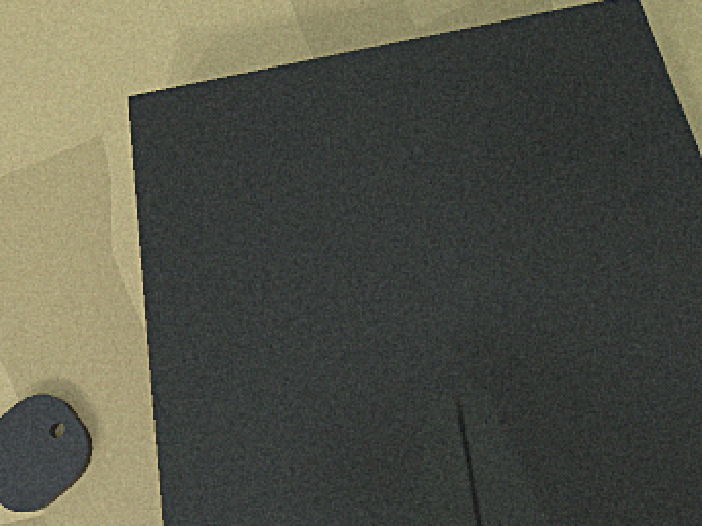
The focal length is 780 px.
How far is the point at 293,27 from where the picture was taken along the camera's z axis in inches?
9.63

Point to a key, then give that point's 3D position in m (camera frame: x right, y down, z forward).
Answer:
(17, 467), at (-0.085, 0.052, 0.208)

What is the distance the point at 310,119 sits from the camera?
0.210 metres

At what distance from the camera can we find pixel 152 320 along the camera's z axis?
197mm

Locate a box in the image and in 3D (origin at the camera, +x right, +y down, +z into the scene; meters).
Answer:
[449,273], at (0.024, 0.002, 0.193)

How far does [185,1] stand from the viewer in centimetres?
25.2

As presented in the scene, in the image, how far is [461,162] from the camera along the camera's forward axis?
201mm
